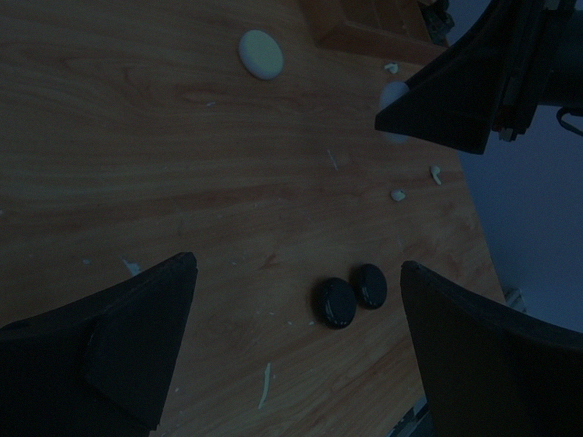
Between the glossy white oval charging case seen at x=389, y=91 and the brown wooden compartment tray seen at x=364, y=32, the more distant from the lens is the brown wooden compartment tray.
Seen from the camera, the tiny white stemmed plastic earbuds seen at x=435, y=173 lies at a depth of 23 inches.
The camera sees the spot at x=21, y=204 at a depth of 8 inches.
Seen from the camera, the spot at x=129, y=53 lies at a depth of 11 inches.
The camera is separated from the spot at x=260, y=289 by 12 inches.
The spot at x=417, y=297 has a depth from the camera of 5 inches.
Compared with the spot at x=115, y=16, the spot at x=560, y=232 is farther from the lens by 15 inches.
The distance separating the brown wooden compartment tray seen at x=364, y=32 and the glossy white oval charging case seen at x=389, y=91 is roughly 9 inches.
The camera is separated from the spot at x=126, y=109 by 10 inches.
